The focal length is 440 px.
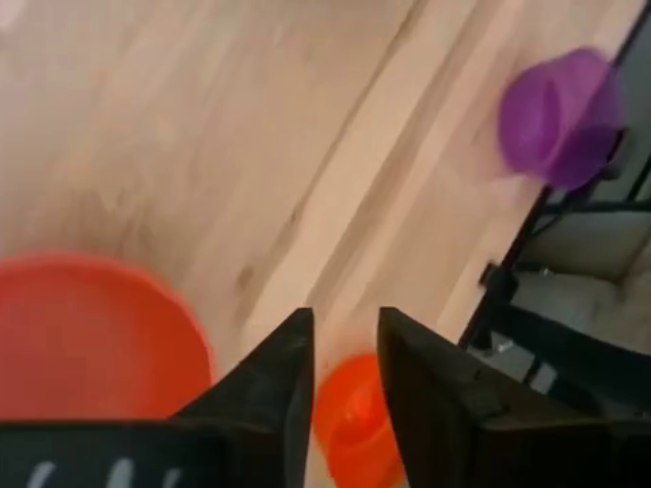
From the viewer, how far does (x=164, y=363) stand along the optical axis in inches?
10.09

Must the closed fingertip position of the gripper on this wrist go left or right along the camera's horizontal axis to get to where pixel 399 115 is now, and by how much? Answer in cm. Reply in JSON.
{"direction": "right", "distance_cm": 5.0}

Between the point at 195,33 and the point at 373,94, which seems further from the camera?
the point at 373,94

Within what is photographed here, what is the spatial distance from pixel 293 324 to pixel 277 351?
0.012 metres

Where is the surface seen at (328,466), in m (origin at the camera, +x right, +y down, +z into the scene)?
(0.003, 0.190, 0.370)

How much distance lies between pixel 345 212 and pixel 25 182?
0.206 meters

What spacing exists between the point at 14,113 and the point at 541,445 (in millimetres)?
263

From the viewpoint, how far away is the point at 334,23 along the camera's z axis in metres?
0.296

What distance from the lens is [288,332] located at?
0.087 metres

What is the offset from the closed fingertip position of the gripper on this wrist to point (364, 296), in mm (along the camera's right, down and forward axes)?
(25, 23, 256)

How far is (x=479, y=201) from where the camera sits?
16.17 inches

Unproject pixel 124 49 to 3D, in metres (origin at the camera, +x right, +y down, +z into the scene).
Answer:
(-0.110, -0.106, 0.235)

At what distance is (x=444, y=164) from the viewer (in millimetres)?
378

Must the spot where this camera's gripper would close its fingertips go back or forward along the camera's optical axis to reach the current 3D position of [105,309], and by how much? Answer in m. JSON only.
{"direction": "forward", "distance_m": 0.142}

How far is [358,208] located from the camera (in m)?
0.342

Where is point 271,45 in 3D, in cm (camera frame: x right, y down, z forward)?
(-3.4, -12.6, 27.7)

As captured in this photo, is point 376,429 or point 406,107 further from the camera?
point 376,429

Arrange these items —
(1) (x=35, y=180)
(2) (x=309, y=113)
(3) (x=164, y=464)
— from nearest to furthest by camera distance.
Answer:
(3) (x=164, y=464), (1) (x=35, y=180), (2) (x=309, y=113)

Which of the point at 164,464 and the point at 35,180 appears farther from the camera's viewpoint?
the point at 35,180

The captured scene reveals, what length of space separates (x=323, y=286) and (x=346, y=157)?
0.099 meters

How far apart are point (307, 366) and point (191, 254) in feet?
0.718

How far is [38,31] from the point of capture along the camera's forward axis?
0.701ft

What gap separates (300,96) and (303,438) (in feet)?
0.841

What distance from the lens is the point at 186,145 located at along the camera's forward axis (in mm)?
264

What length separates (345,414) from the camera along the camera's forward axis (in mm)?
365

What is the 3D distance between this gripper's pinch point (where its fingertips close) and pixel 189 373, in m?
0.166

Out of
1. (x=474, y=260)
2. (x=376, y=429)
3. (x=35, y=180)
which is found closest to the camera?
(x=35, y=180)
